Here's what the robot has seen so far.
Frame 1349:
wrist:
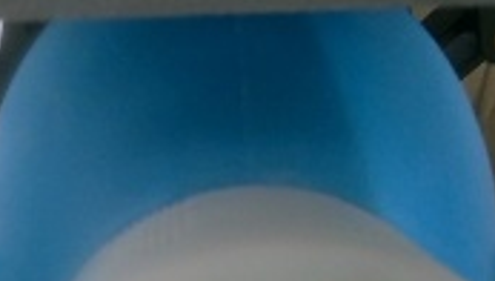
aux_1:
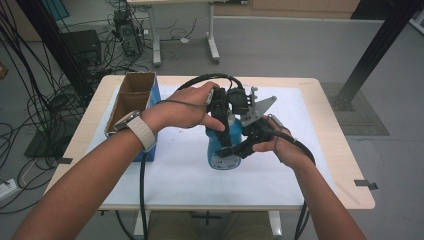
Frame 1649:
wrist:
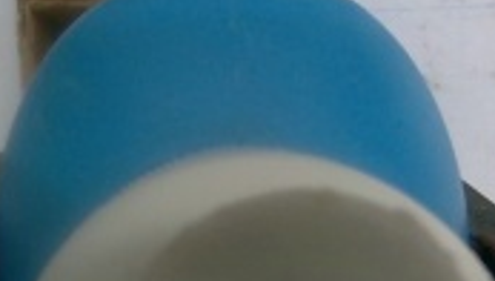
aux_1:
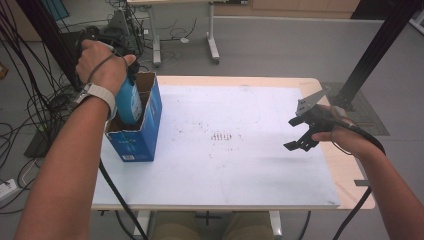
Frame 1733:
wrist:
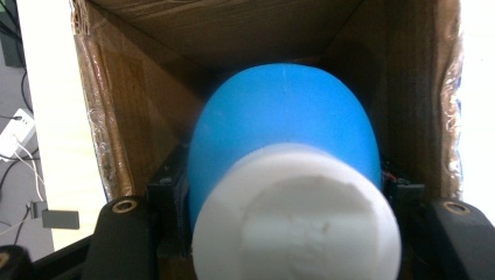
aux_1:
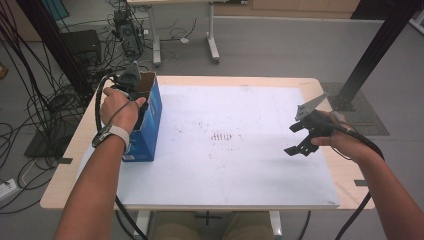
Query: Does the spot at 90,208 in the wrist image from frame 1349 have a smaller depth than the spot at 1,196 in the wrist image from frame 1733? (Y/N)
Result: Y.
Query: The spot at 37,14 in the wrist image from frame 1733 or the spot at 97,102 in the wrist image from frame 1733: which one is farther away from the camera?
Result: The spot at 37,14 in the wrist image from frame 1733.
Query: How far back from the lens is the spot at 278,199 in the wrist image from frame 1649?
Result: 0.059 metres.
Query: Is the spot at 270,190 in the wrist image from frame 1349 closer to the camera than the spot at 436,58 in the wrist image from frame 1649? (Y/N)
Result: Y.
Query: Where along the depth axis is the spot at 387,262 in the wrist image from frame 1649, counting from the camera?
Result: 0.059 metres.
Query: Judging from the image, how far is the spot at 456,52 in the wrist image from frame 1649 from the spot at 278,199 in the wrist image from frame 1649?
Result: 0.329 metres.
